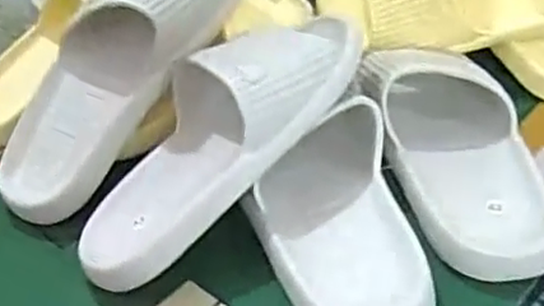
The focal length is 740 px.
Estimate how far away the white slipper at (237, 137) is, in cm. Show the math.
Opposite edges: (89, 280), (348, 21)
Real size across the view ≈ 26.6 cm
Size in the image = √((348 − 89)² + (280 − 21)²) = 366 px
Depth = focal length × real size / size in the image = 740 × 26.6 / 366 = 53.8 cm
